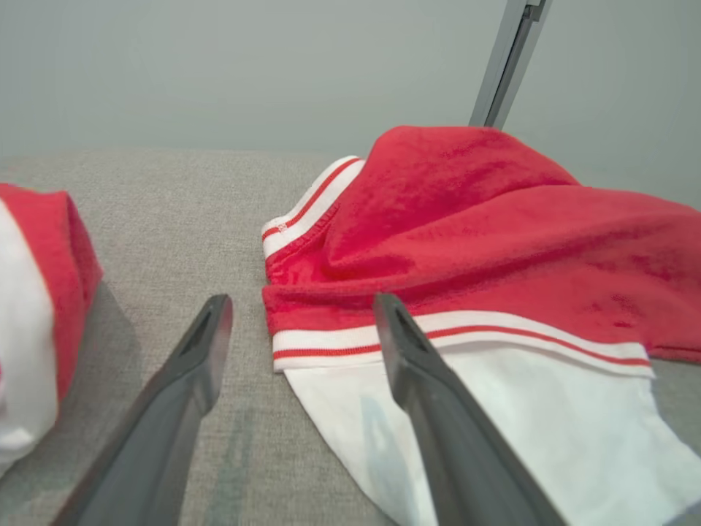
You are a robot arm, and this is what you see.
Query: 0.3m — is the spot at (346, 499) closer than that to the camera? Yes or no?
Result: yes
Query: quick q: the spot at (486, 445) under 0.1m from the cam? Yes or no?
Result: yes
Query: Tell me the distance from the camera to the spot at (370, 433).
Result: 0.138m or so.
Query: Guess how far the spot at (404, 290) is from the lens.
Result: Its depth is about 0.164m.
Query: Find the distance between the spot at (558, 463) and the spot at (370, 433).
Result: 0.066m
